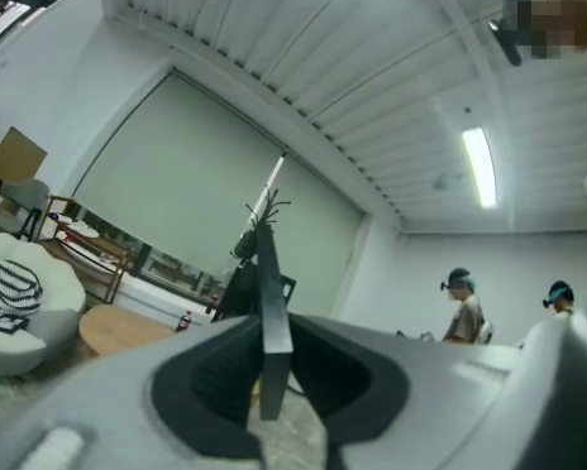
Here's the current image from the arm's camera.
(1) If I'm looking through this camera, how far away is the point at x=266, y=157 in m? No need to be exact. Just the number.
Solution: 2.2
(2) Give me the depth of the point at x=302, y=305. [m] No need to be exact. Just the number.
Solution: 2.5
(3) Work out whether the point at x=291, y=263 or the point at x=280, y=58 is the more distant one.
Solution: point at x=291, y=263
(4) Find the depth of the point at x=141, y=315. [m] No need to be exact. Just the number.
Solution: 0.9
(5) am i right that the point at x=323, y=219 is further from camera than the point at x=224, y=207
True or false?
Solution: true
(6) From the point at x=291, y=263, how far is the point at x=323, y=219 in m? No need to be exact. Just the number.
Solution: 0.8
